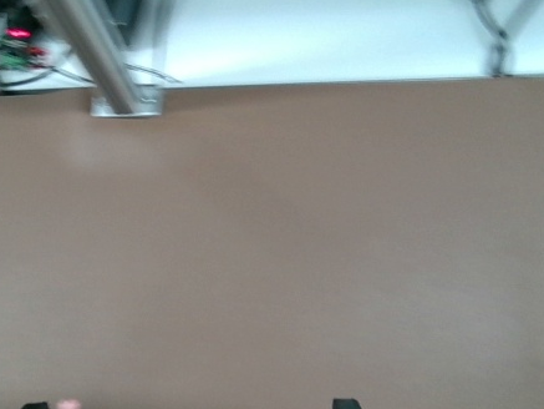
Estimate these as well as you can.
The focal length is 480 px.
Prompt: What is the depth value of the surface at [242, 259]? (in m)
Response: Roughly 0.544 meters.

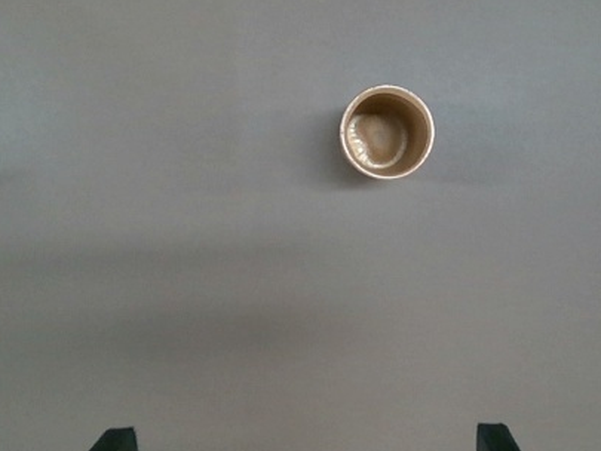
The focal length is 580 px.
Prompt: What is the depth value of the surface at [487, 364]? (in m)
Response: Roughly 0.631 meters.

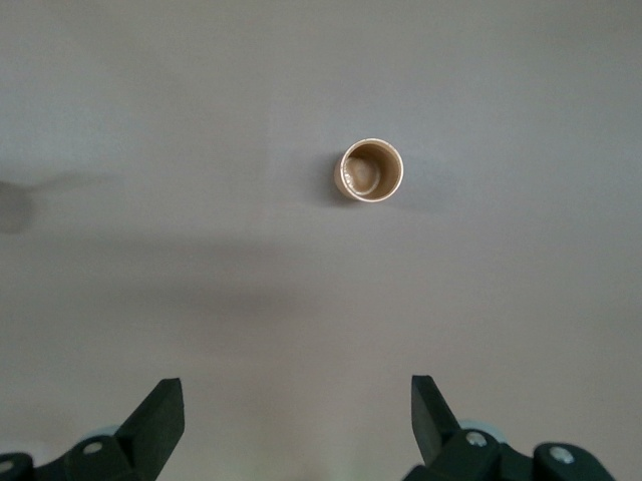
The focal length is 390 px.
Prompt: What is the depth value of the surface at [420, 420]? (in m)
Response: Roughly 0.136 meters.

